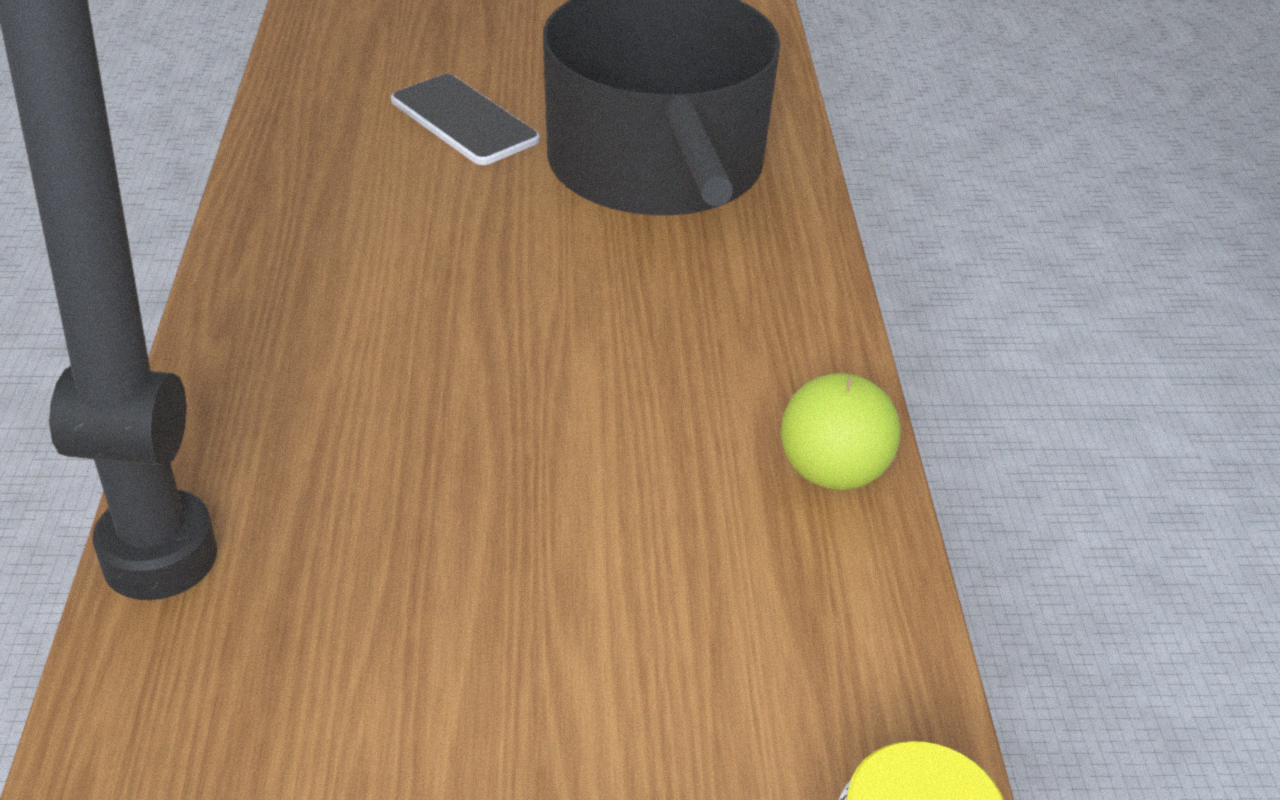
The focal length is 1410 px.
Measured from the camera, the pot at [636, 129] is 1134 mm away.
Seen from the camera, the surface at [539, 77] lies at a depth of 1356 mm.
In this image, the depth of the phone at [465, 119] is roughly 1277 mm.
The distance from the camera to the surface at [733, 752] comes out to 796 mm.
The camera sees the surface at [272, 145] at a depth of 1248 mm.
